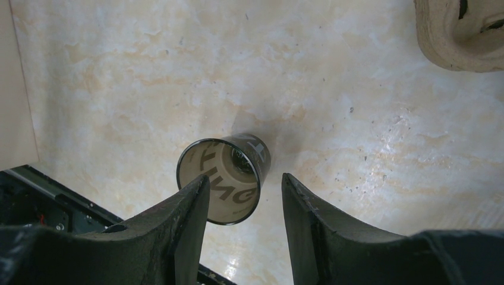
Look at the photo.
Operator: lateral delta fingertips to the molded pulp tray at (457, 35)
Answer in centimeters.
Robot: Right by 15.9 centimetres
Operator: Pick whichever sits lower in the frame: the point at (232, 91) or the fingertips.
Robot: The fingertips
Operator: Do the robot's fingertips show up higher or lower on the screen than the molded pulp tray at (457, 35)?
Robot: Lower
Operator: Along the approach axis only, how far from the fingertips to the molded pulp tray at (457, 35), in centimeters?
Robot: 10.5 centimetres
